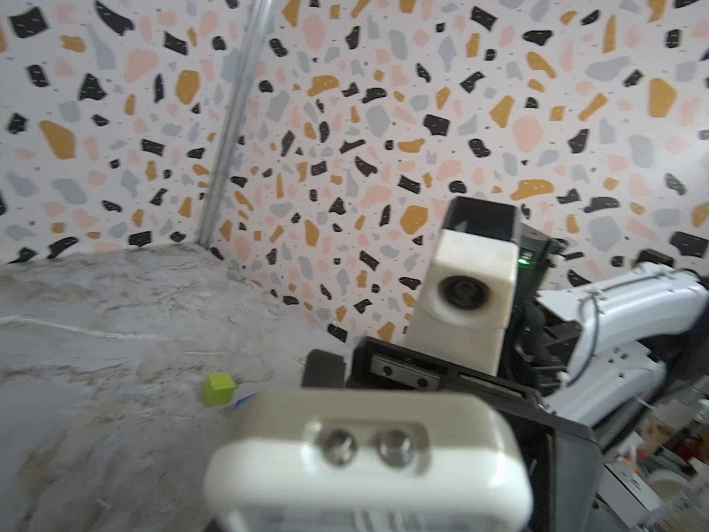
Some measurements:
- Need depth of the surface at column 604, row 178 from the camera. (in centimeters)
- 61.7cm
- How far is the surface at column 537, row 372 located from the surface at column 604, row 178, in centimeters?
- 55.3cm
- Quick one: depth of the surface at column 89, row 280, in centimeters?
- 56.2cm
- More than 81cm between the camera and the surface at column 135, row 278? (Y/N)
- N
